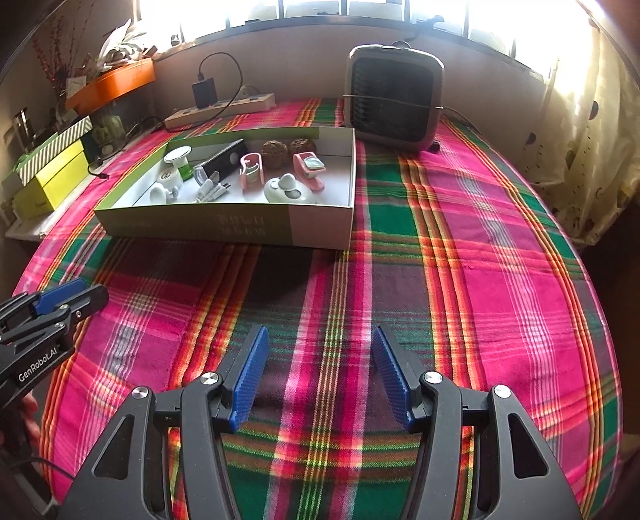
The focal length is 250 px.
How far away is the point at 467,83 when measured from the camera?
1.209 ft

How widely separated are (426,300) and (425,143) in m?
0.208

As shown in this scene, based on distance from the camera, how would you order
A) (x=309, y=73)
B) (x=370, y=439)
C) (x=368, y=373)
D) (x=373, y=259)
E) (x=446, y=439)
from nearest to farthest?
(x=446, y=439) < (x=370, y=439) < (x=368, y=373) < (x=373, y=259) < (x=309, y=73)

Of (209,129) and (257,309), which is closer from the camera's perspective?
(257,309)

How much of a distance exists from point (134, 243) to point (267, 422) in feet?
0.625

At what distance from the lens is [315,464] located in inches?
3.34

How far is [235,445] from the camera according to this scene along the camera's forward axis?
9.0 centimetres

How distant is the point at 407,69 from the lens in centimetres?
18.8

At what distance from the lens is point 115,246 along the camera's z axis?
0.179 m

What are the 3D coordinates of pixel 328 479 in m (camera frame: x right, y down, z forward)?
(0.005, 0.094, 0.080)

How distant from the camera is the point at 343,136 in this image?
231 mm

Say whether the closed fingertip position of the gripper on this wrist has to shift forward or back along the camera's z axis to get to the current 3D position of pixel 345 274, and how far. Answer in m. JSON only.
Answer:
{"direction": "forward", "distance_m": 0.024}

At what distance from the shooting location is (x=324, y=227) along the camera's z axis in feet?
0.484

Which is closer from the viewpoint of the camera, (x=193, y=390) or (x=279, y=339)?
(x=193, y=390)

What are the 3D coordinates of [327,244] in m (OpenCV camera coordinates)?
(0.006, -0.015, 0.159)

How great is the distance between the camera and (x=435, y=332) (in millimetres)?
125

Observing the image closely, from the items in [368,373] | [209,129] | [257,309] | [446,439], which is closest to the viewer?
[446,439]

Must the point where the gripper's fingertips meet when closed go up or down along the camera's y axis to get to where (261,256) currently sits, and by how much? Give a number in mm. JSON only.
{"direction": "up", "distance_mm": 44}

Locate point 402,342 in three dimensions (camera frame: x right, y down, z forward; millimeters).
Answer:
(46, 40, 123)

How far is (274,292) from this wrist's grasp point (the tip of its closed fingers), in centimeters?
3.9

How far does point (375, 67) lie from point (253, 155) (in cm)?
17.1

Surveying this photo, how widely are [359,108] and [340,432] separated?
12.05 inches

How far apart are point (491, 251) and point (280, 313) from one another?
0.167 m

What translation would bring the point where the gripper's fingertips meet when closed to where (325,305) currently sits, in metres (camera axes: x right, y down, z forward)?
(0.003, -0.015, 0.010)

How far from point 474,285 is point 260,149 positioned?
0.250 meters

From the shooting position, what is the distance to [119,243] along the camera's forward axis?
181 mm
